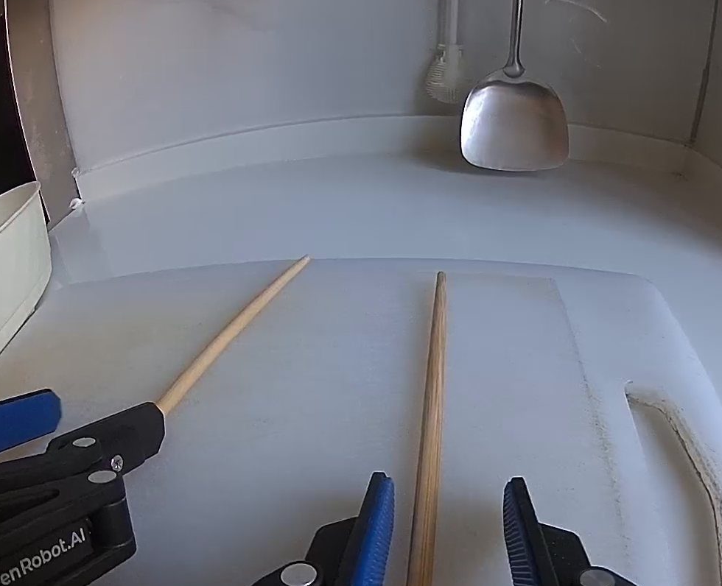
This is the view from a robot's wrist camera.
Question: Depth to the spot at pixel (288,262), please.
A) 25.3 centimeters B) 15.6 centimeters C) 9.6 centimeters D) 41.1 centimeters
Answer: A

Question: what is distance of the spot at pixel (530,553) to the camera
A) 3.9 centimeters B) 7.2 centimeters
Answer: B

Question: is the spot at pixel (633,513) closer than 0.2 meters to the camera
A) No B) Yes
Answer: B

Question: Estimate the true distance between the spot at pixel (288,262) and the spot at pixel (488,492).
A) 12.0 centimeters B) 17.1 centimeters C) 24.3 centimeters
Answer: B

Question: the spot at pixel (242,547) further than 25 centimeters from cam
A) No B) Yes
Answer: A

